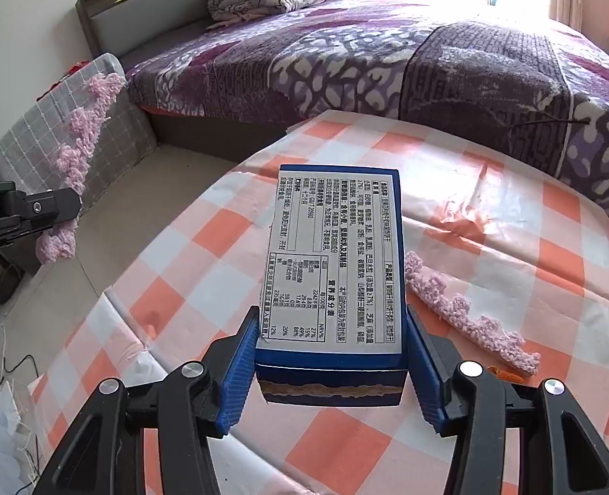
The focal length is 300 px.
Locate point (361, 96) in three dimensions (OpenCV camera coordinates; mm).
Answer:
(91, -252, 443)

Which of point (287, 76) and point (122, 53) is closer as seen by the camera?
point (287, 76)

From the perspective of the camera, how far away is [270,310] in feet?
0.357

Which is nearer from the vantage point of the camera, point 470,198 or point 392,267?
point 392,267

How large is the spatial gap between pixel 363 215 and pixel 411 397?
14.5 cm

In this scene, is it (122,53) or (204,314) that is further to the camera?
(122,53)

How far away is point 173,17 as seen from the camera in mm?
1176

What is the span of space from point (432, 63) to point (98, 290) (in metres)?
0.954

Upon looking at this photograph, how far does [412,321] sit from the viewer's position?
10.0 cm

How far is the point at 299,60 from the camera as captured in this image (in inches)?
19.09

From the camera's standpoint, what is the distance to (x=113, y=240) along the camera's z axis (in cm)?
82.9

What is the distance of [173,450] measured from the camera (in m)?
0.047

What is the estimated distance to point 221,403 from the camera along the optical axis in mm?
68

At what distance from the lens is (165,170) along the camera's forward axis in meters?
1.016

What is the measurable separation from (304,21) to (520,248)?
3.277 feet

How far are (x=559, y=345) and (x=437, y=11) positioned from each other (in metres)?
1.058

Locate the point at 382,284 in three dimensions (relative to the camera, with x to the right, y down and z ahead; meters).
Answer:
(0.029, 0.014, 0.109)

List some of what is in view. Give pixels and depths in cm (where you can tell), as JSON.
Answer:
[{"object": "blue box", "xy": [334, 272], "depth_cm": 11.3}, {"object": "checked tablecloth", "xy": [550, 262], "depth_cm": 20.4}, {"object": "orange scrap", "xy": [507, 375]}, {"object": "table", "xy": [575, 301], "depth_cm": 17.4}, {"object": "pink strip", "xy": [464, 318], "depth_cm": 19.9}]
